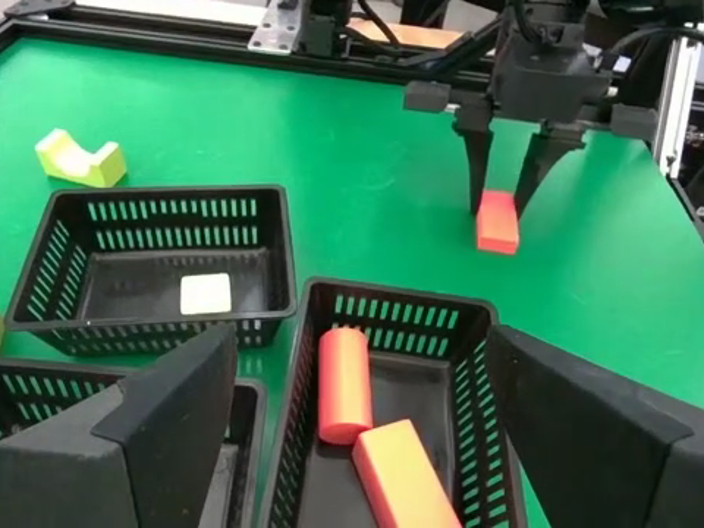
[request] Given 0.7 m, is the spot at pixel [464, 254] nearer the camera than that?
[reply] Yes
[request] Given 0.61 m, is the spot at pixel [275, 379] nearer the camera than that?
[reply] Yes
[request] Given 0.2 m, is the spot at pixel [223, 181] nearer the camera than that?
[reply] No
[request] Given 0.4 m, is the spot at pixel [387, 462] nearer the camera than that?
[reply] Yes
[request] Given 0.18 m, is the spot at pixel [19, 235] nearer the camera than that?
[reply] No
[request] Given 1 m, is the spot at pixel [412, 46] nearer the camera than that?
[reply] Yes
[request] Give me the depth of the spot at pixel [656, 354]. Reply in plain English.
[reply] Relative to the camera, the spot at pixel [656, 354] sits at a depth of 0.339 m.
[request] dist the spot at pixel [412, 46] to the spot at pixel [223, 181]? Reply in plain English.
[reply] A string stretched from the spot at pixel [412, 46] to the spot at pixel [223, 181] would measure 0.321 m.
